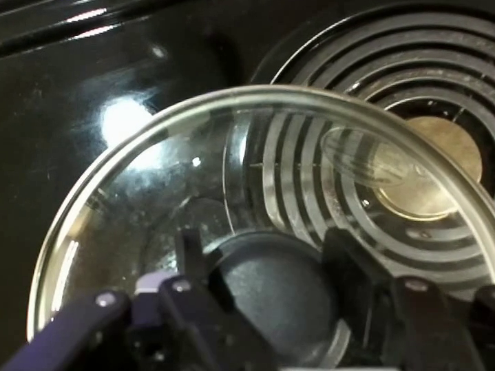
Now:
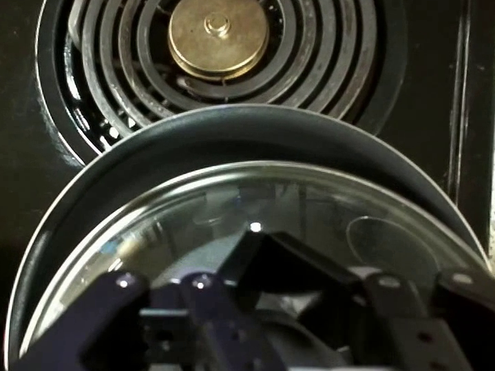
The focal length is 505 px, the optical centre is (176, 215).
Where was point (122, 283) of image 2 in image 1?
moved
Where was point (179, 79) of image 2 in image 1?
[409, 232]
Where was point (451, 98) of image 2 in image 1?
out of view
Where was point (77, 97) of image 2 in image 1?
hidden
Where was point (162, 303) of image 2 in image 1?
on the gripper
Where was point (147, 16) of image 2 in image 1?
[349, 179]
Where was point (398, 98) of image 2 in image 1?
out of view
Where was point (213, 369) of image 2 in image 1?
on the gripper
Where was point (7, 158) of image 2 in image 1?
hidden
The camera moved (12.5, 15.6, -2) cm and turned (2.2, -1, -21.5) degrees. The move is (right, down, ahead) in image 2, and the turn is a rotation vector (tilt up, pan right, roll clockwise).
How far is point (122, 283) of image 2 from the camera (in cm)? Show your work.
In image 1: it moved, so can't triangulate
Depth by eye ≈ 12.2 cm
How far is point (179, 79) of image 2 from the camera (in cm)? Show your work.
In image 1: (409, 232)
Lens distortion: small
Corrected for the turn = (409, 232) rotated by (-2.2, 1, 21.5) degrees = (394, 338)
Parallax in y = 338 - 79 = 259 px
Pixels from centre = 338 - 215 = 123 px
Depth = (focal length × move down - pixels from centre × move ahead) / parallax = (505 × 15.6 - 123 × (-2)) / 259 = (7878 - (-246)) / 259 = 8124 / 259 = 31.4 cm
